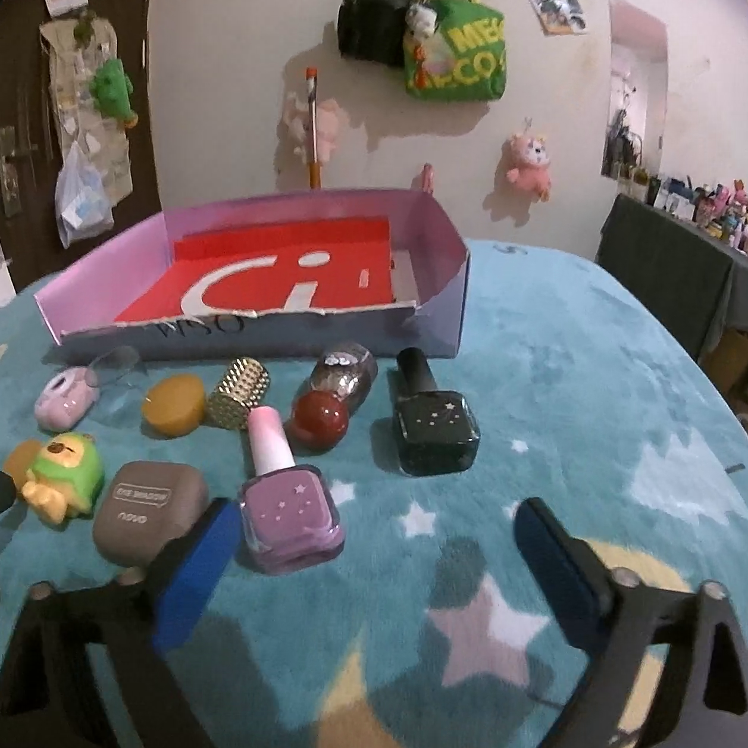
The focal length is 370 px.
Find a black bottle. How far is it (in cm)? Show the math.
Pixel: (434, 425)
Edges: (393, 414), (470, 408)
Apparent span = √((470 − 393)² + (414 − 408)²) = 77 px
Physical span ≈ 3.4 cm
Depth = focal length × physical span ÷ apparent span = 370 × 3.4 ÷ 77 = 16.3 cm
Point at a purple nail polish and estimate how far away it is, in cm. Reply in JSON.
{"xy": [288, 506], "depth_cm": 12.4}
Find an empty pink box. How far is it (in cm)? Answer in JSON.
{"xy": [256, 274], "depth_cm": 32.8}
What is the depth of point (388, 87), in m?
0.882
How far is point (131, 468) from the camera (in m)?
0.134
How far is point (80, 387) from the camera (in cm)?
17.5
